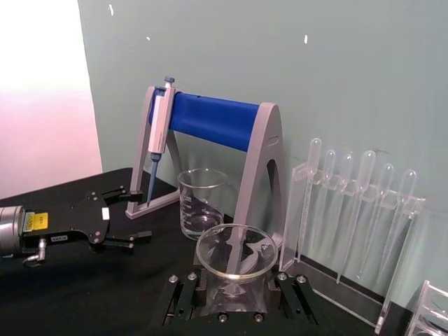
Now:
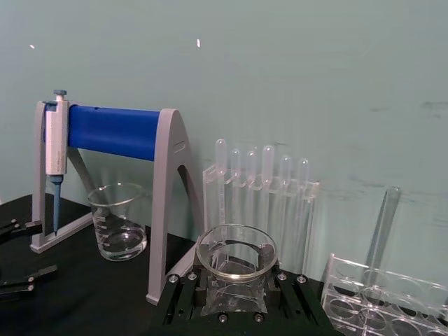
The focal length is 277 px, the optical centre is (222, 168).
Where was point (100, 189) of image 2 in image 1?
[189, 171]
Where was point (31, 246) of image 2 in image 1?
[126, 211]
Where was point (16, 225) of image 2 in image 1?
[123, 191]
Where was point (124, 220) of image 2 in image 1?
[205, 204]
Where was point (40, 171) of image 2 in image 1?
[143, 148]
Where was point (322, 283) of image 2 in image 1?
[408, 311]
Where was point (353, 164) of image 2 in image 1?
out of view
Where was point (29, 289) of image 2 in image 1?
[130, 246]
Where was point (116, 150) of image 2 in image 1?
[212, 137]
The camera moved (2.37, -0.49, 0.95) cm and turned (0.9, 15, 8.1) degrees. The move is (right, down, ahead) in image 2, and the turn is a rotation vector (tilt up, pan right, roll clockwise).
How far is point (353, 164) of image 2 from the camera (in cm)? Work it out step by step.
Same point in image 1: out of view, so can't triangulate
Depth ≈ 36.3 cm
